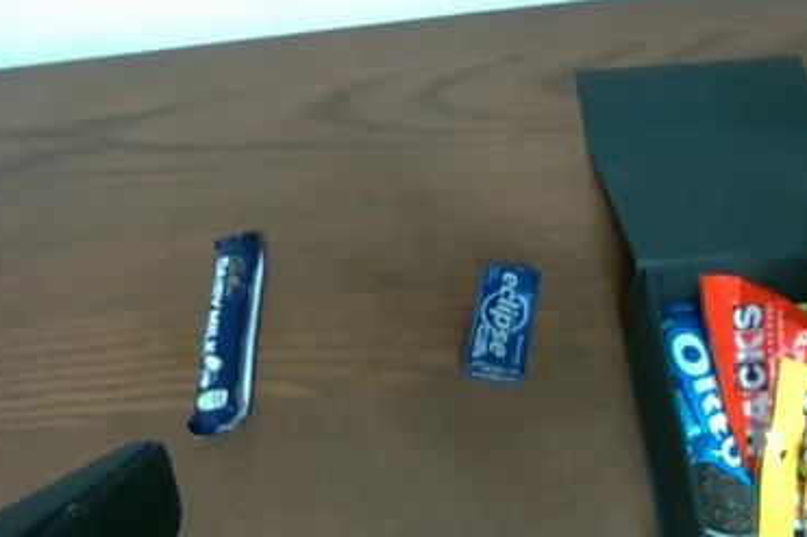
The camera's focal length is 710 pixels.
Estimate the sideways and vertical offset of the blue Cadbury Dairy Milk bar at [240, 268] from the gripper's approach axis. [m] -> The sideways and vertical offset from the gripper's axis to the blue Cadbury Dairy Milk bar at [240, 268] is 0.177 meters left and 0.166 meters down.
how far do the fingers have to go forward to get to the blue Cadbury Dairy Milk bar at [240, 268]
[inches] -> The blue Cadbury Dairy Milk bar at [240, 268]: 14.1 inches.
